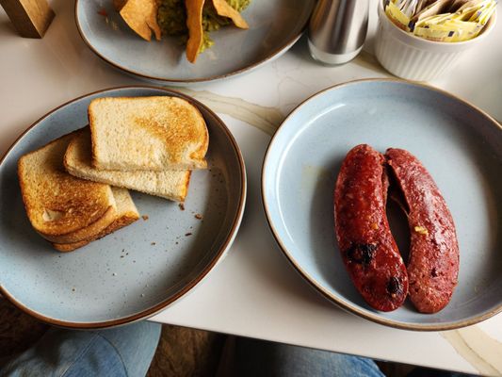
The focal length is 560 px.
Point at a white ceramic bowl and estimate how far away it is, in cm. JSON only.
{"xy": [419, 50], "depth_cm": 55.2}
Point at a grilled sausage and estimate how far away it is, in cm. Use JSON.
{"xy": [368, 231], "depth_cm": 46.4}
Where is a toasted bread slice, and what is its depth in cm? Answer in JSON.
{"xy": [124, 178], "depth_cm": 51.7}
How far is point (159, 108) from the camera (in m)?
0.545
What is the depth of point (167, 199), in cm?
53.3
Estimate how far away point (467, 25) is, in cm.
52.5
